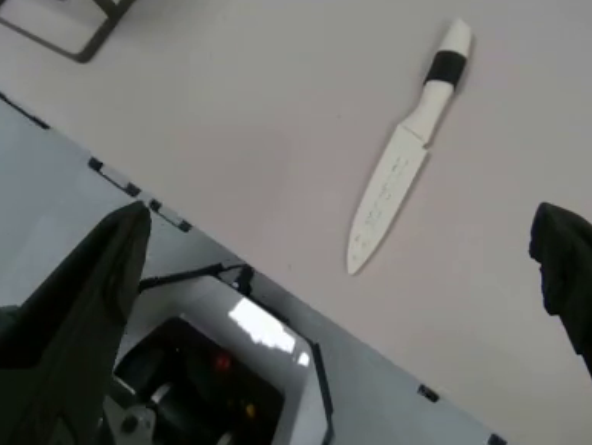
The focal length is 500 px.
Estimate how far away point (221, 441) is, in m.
0.939
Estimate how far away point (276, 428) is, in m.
0.908
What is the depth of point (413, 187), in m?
0.329
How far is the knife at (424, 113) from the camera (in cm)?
33.6
